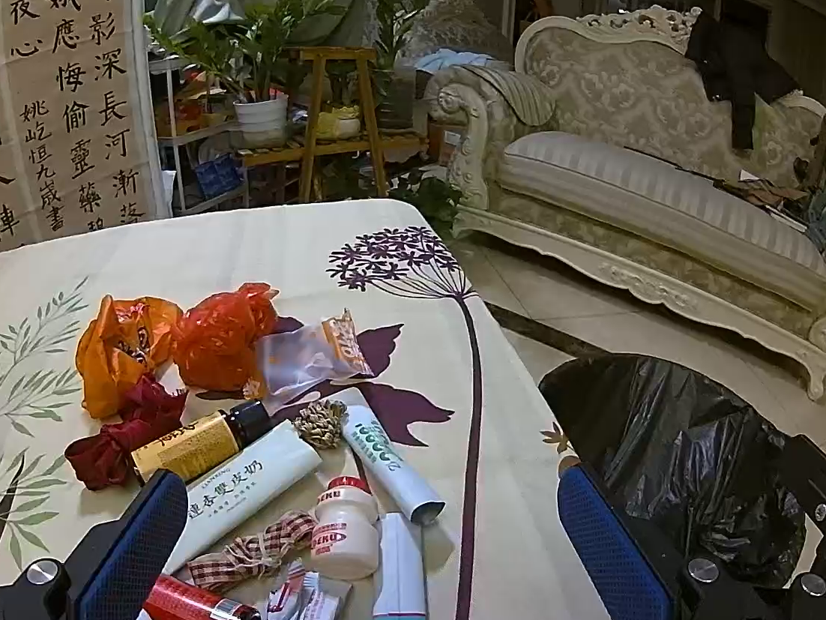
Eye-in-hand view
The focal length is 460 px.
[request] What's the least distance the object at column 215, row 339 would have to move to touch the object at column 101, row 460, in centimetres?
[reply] 2.4
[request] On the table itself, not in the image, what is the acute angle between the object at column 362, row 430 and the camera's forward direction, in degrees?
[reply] 33
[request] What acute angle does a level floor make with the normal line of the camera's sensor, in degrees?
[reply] 34
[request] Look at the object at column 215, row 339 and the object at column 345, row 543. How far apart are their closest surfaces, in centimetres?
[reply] 8.7
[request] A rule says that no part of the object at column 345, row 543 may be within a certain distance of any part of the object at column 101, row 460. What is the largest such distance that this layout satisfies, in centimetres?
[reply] 8.4
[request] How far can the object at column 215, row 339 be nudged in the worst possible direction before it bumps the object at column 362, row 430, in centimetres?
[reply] 5.6
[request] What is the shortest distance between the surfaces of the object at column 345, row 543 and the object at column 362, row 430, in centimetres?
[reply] 1.0
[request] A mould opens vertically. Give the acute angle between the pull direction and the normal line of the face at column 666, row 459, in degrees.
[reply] 29
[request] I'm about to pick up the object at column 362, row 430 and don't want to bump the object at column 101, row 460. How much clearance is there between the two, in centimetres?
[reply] 8.0
